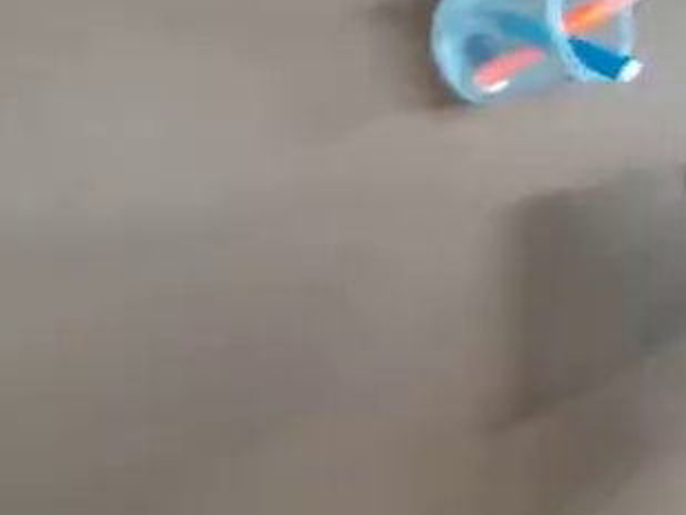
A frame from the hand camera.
Of the surface at (593,433) and the surface at (149,214), which has the smaller depth? Reply in plain English. That's the surface at (149,214).
Give me the depth of the surface at (587,360). Reply in plain English. It's about 70.7 centimetres away.
distance camera the surface at (649,74)
Reply in plain English. It's about 78.2 centimetres away.
If I'm looking through this camera, how far away is the surface at (251,227)? Reply in plain English. Looks like 49.7 centimetres.
So which is further, the surface at (29,216) or the surface at (469,38)? Reply in plain English. the surface at (469,38)
